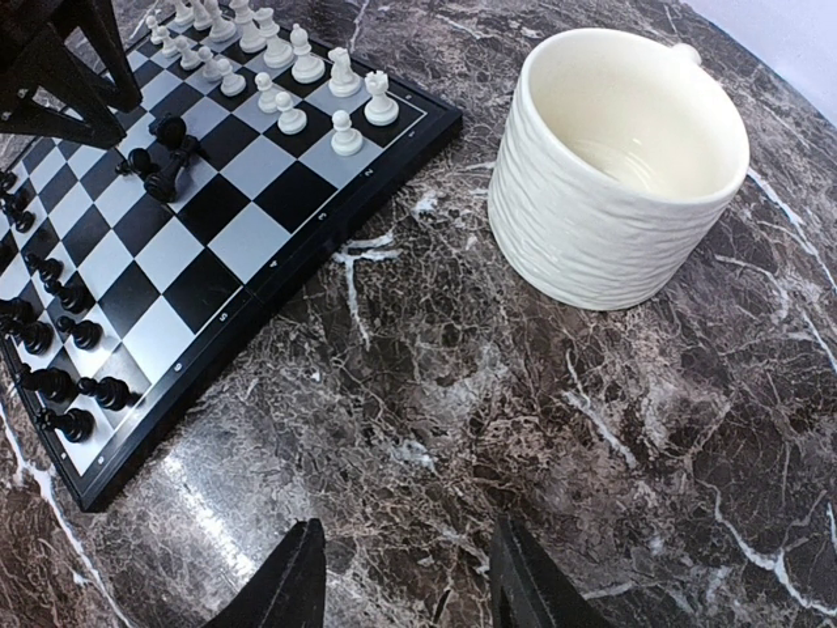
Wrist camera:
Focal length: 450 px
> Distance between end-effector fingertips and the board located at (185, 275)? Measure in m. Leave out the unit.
0.167
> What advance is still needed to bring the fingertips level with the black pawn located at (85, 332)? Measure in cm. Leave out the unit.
10.3
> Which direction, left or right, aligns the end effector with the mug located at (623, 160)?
right
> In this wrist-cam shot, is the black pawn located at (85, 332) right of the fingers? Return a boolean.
False
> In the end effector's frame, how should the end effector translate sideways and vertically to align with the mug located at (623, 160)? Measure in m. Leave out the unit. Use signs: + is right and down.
0.105, -0.072
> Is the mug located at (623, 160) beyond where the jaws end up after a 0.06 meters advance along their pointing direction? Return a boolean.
True
